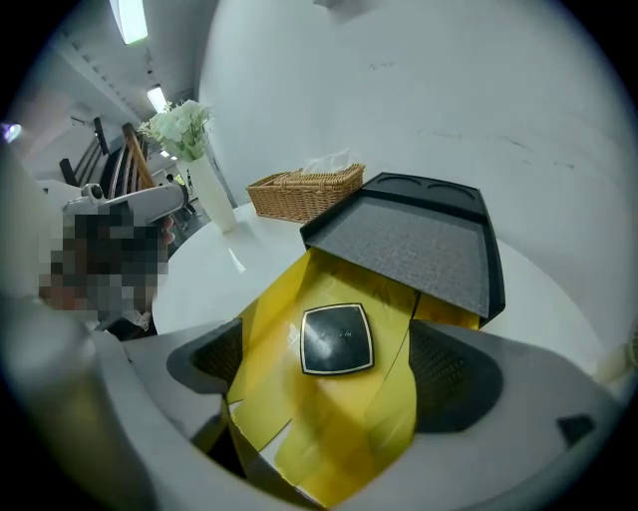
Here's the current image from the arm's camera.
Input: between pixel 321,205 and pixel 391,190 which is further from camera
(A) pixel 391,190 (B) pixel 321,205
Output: B
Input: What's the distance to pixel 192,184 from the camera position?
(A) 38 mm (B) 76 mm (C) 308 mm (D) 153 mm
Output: C
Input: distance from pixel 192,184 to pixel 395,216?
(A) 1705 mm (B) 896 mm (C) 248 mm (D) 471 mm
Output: D
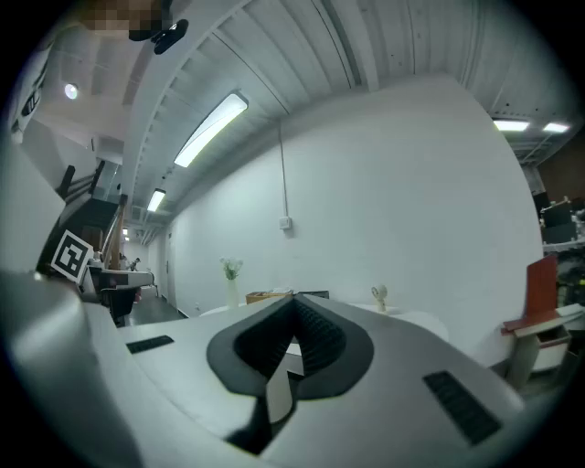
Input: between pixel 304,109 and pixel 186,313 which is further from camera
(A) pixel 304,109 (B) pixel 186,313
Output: B
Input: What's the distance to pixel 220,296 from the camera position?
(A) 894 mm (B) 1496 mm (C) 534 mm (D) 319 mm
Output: B
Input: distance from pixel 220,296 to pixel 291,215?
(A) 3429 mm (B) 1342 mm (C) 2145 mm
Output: B
